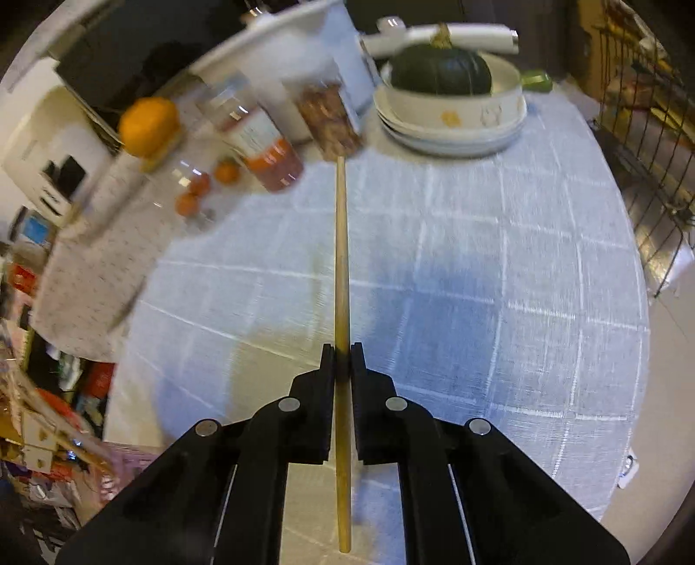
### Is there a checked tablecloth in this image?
yes

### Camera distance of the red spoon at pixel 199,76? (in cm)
There isn't a red spoon in this view.

